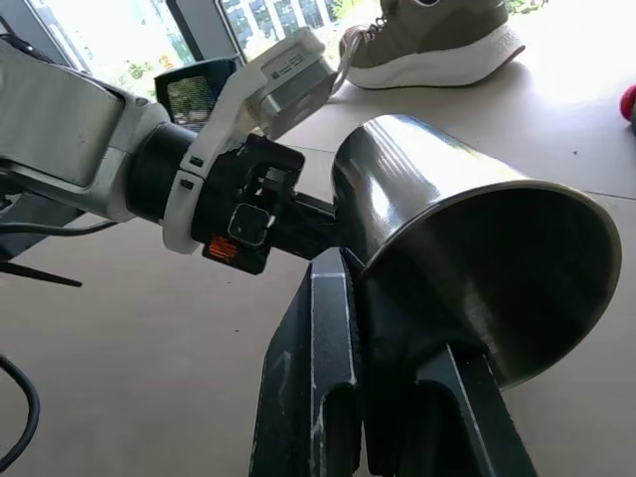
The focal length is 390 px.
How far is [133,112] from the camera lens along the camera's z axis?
16.3 cm

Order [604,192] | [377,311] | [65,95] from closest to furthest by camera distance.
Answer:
[377,311], [65,95], [604,192]

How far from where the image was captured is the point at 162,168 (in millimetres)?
168

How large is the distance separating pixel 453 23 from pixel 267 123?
1.056 ft

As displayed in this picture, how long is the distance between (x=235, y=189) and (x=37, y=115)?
0.262 ft

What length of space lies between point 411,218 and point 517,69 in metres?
0.43

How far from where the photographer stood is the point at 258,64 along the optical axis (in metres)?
0.17

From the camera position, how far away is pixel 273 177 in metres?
0.17

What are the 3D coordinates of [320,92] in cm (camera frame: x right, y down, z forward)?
(0.3, -6.7, 18.1)

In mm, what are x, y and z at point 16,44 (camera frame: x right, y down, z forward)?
(-115, -75, 149)

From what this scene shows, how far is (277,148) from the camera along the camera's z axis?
0.17 m

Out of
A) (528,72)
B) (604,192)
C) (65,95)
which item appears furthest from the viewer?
(528,72)

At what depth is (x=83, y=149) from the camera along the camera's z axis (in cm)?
15.5

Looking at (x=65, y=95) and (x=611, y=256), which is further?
(x=65, y=95)

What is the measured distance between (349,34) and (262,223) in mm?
454

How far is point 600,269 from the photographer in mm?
83

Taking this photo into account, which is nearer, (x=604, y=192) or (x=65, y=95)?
(x=65, y=95)

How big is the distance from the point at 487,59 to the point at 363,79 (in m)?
0.16

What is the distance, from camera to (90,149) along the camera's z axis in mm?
157

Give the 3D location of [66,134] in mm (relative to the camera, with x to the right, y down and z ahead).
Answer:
(-98, -41, 152)

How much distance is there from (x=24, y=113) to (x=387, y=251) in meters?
0.15

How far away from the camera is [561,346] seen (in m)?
0.10

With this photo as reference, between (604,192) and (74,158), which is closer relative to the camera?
(74,158)
